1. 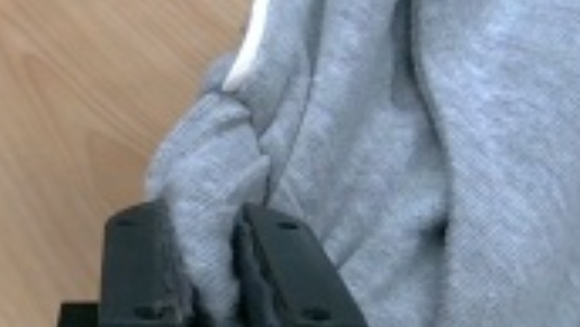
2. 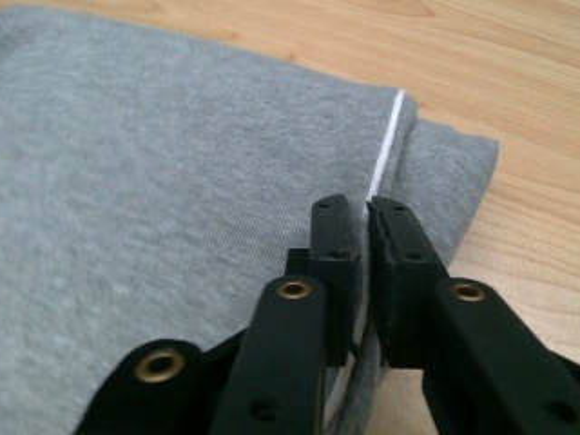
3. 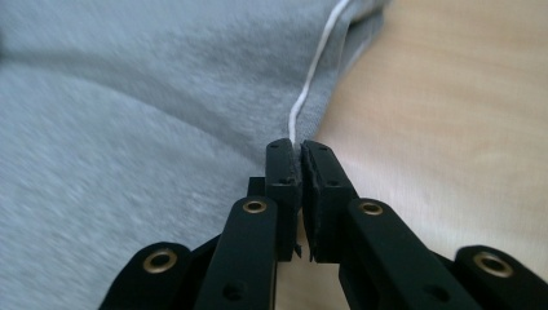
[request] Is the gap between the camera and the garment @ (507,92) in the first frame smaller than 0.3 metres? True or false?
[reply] true
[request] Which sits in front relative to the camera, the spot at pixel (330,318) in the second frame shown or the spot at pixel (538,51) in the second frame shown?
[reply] the spot at pixel (330,318) in the second frame shown
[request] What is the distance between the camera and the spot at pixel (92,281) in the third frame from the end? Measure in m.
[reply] 0.233 metres
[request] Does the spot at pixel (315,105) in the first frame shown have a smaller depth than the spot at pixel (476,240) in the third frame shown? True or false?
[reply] false
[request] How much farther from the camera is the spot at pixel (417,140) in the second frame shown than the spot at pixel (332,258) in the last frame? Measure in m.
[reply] 0.047 metres
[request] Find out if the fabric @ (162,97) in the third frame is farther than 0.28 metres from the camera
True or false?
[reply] false
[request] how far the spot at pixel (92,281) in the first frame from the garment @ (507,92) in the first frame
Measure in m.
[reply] 0.136 metres
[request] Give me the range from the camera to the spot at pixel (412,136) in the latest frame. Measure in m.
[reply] 0.128 metres
